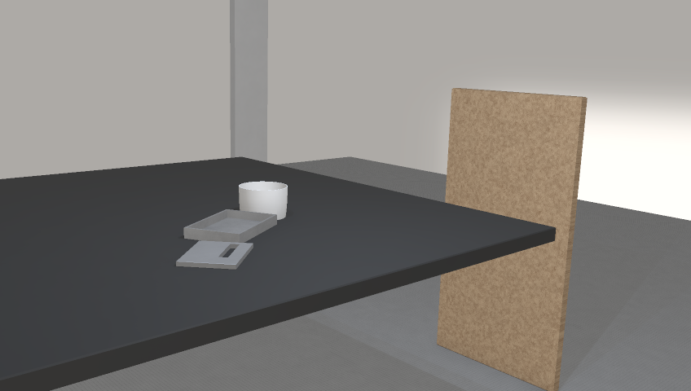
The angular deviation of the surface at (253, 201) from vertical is 2°.
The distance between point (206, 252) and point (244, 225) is 208 millimetres.
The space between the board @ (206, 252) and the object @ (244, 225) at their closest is 11 millimetres.
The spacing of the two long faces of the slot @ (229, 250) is 16 millimetres.
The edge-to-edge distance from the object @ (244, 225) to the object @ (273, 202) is 6 millimetres.
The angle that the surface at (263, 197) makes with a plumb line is 1°.
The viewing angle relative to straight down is 78°.
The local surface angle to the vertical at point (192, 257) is 90°.
